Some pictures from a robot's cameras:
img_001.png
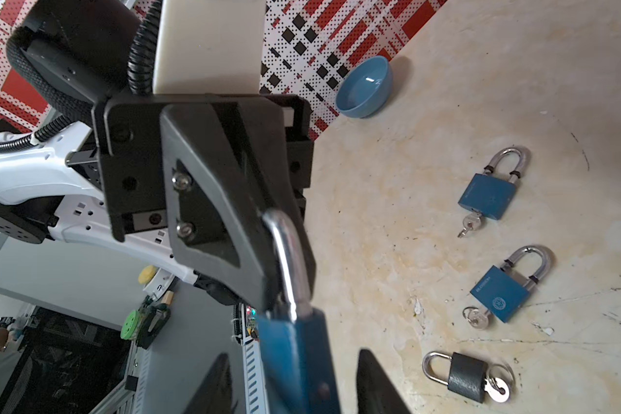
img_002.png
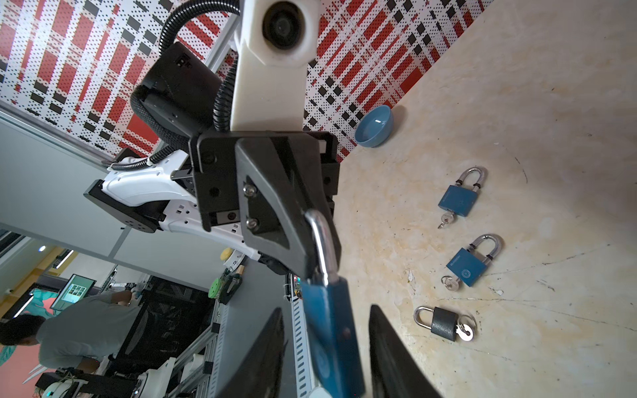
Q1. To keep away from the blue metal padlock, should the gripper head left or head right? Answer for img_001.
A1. left

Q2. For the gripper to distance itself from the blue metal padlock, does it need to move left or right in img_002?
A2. left

